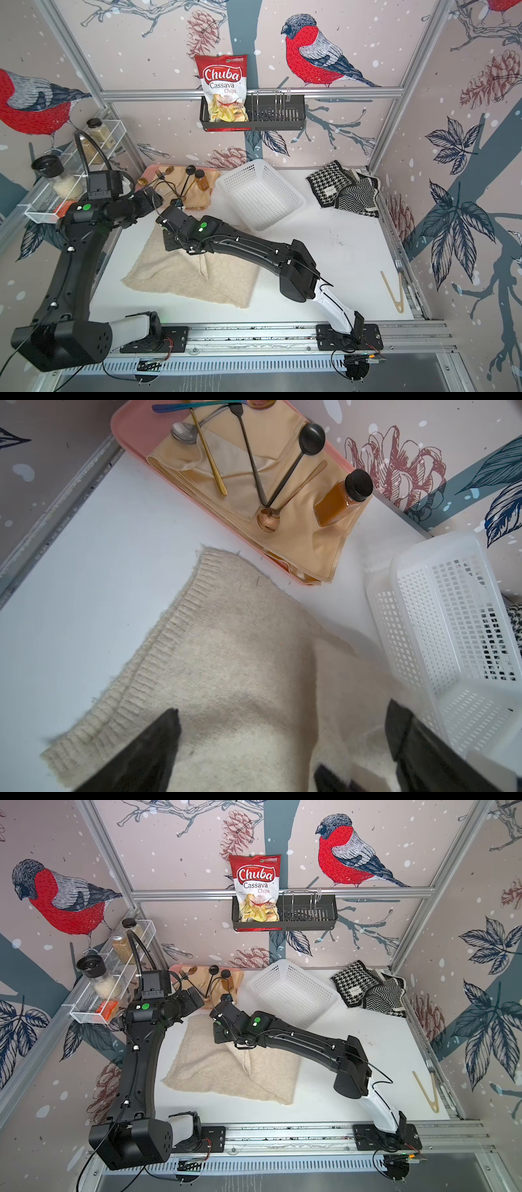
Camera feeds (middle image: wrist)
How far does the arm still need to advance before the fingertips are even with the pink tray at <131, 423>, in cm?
32.2 cm forward.

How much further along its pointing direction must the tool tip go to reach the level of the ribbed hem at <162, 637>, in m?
Roughly 0.180 m ahead of the tips.

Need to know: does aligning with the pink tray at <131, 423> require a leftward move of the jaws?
Yes.

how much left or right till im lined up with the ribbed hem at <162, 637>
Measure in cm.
I'd say 16.7 cm to the left.

